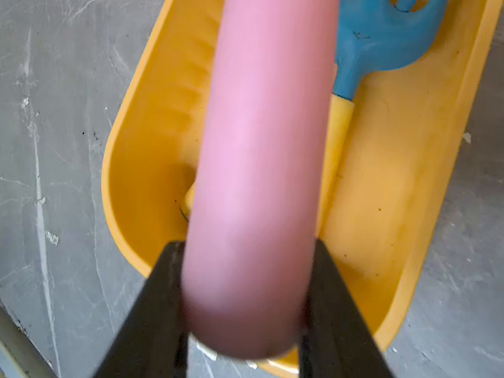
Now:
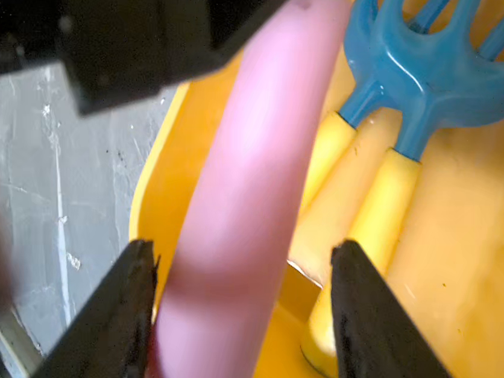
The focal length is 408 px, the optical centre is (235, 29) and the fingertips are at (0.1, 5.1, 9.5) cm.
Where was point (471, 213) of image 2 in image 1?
[399, 144]
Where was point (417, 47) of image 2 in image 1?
[348, 5]
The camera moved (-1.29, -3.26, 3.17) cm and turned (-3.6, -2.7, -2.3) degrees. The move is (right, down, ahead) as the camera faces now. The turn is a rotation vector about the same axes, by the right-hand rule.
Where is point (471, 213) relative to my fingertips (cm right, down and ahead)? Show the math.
In image 1: (399, 144)
Lens distortion: small
With the camera's turn undone = (399, 144) rotated by (3.6, 2.7, 2.3) degrees = (415, 126)
Shift in y = 126 - 213 = -87 px
Pixels from centre = 126 - 29 = 97 px
Depth = (focal length · move down - pixels from centre · move ahead) / shift = (408 · (-3.26) - 97 · 3.17) / (-87) = (-1330.08 - 307.49) / (-87) = -1637.57 / (-87) = 18.8 cm
Right of the camera ≈ 10.8 cm
Down from the camera ≈ 7.9 cm
From the fingertips = (right, down, depth) - fingertips = (10.8, 7.9, 18.8) - (0.1, 5.1, 9.5) = (10.7, 2.8, 9.3) cm
Between the fingers? no
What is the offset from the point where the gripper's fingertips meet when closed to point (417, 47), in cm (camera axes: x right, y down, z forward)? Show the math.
In image 1: (348, 5)
Lens distortion: small
With the camera's turn undone = (348, 5) rotated by (3.6, 2.7, 2.3) degrees = (371, -16)
Shift in y = -16 - 47 = -63 px
Pixels from centre = -16 - 29 = -45 px
Depth = (focal length · move down - pixels from centre · move ahead) / shift = (408 · (-3.26) - (-45) · 3.17) / (-63) = (-1330.08 - (-142.65)) / (-63) = -1187.43 / (-63) = 18.8 cm
Right of the camera = (x - centre x) · depth / focal length = (417 - 235) · 18.8 / 408 = 8.4 cm
Down from the camera = (y - centre y) · depth / focal length = (47 - 29) · 18.8 / 408 = 0.8 cm
From the fingertips = (right, down, depth) - fingertips = (8.4, 0.8, 18.8) - (0.1, 5.1, 9.5) = (8.3, -4.3, 9.3) cm
Between the fingers? no
